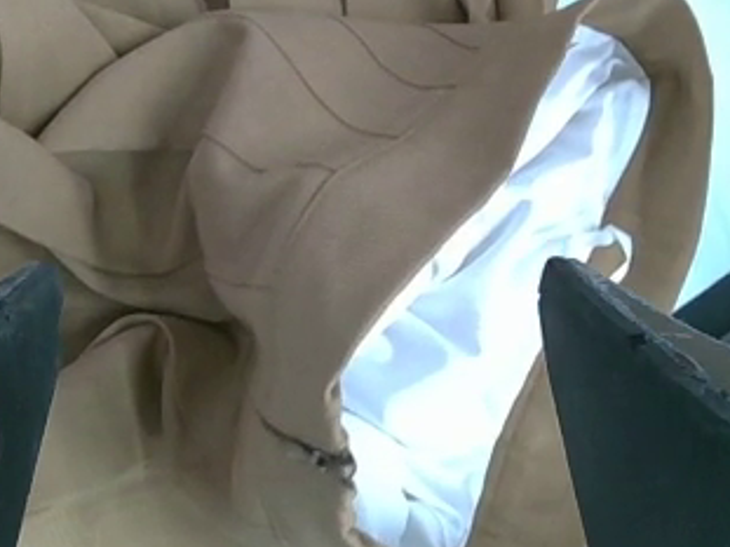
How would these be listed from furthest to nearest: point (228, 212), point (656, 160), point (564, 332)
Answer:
point (656, 160)
point (228, 212)
point (564, 332)

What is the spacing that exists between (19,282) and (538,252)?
0.878 ft

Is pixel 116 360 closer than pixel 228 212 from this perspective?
No

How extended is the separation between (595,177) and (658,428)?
288mm

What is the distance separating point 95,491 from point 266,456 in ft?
0.240

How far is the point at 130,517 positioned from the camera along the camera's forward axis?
1.045 ft

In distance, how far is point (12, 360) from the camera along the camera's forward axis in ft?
0.407

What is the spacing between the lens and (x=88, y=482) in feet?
0.949

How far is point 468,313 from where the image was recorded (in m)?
0.362

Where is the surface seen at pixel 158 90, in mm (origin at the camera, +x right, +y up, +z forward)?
(-70, 62, 302)

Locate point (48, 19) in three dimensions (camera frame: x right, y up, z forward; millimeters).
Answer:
(-101, 81, 280)

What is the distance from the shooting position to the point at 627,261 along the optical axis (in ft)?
1.277

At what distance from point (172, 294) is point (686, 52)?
0.216m

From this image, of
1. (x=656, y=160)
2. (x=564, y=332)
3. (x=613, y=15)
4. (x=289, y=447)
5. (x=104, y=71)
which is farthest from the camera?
(x=656, y=160)

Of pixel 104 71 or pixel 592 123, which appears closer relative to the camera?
pixel 104 71

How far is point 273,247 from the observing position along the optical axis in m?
0.257

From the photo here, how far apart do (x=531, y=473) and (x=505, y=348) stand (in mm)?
61

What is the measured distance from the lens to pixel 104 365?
29.8cm

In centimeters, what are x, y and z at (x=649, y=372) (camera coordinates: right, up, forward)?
(3.2, -1.1, 10.7)

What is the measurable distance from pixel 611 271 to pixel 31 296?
28.6 centimetres

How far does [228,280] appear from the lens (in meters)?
0.272

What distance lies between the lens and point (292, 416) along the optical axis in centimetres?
23.9
